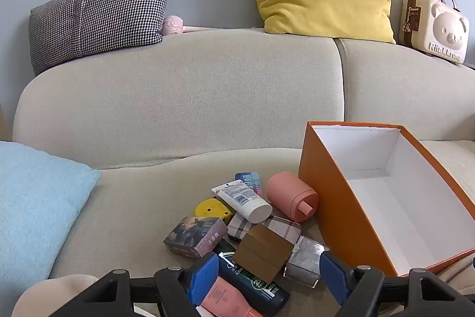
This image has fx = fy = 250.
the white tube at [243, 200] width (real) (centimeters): 4.3
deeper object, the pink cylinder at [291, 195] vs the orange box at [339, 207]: pink cylinder
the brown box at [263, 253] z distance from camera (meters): 0.308
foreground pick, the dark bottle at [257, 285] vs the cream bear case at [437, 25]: dark bottle
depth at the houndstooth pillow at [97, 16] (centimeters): 39.3
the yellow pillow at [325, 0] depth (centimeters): 51.2
